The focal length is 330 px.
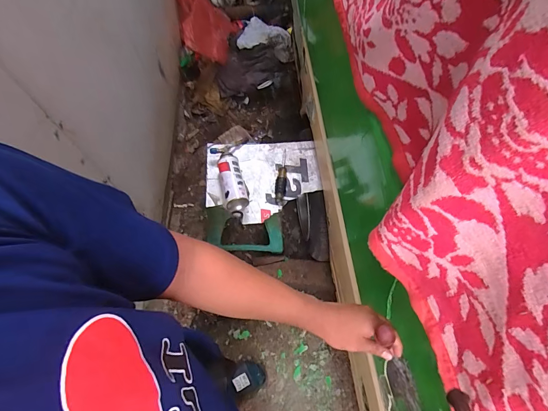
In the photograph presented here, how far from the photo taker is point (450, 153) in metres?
0.285

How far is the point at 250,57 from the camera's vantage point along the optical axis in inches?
64.02

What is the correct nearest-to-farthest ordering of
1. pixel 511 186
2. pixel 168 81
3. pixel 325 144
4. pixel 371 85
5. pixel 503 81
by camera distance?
pixel 503 81 < pixel 511 186 < pixel 371 85 < pixel 325 144 < pixel 168 81

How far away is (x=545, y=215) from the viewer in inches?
10.31

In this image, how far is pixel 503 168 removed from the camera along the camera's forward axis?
0.259 m

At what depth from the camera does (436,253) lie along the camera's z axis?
0.357 m

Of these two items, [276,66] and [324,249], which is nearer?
[324,249]

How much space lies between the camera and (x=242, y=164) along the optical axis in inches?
41.70

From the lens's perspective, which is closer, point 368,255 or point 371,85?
point 371,85

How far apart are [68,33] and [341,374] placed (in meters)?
1.398

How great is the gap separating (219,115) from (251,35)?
1.419 feet

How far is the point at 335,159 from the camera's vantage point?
43.32 inches

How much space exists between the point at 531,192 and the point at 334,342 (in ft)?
1.072

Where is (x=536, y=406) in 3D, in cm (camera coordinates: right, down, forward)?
(23.1, 17.7, 27.9)

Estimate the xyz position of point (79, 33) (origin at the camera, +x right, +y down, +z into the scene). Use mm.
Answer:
(-516, -458, 893)

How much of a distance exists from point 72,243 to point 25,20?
908mm

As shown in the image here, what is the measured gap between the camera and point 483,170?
269mm

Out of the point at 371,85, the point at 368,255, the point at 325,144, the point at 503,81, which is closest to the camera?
the point at 503,81

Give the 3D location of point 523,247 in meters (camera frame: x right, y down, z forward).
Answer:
(0.222, 0.037, 0.283)

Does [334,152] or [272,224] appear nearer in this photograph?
[334,152]

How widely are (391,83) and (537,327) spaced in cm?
34.1

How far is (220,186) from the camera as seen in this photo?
1.012 m

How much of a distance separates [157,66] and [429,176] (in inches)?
54.51
